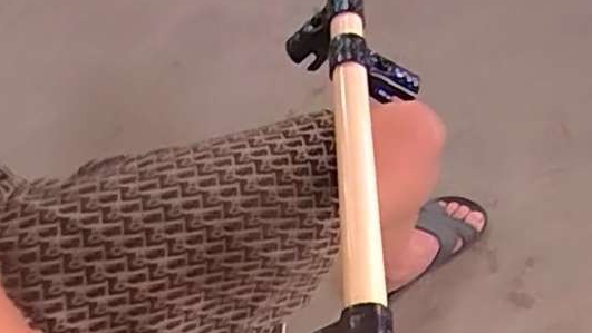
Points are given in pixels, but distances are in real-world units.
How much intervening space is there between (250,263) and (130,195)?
0.317 feet

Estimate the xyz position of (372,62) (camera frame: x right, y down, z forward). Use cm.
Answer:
(6.3, -8.5, 56.8)

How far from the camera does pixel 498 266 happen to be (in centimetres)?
103.0

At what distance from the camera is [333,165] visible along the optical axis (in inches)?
20.49

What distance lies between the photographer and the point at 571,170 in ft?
3.703

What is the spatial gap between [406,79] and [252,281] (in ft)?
0.692

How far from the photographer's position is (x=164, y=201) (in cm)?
49.6

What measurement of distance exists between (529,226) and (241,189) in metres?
0.724

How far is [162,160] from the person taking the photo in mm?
517

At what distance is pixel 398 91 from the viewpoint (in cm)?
57.5

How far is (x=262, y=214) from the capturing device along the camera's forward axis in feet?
1.670

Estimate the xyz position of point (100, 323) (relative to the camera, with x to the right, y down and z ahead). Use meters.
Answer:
(-0.132, 0.107, 0.490)

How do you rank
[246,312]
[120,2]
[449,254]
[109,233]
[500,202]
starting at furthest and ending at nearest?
[120,2] > [500,202] > [449,254] > [246,312] > [109,233]

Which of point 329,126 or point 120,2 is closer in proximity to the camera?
point 329,126

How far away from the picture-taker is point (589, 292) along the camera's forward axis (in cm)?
103.8

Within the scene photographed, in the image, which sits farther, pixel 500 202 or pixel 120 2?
pixel 120 2

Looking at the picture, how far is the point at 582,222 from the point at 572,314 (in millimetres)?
152

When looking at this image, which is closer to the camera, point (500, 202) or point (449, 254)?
point (449, 254)

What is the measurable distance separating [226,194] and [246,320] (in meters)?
0.108

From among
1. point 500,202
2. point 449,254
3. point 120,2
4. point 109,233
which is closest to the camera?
point 109,233

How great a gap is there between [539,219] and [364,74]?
0.663m

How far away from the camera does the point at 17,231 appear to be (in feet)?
1.587

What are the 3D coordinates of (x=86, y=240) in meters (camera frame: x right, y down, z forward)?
(-0.140, 0.049, 0.485)
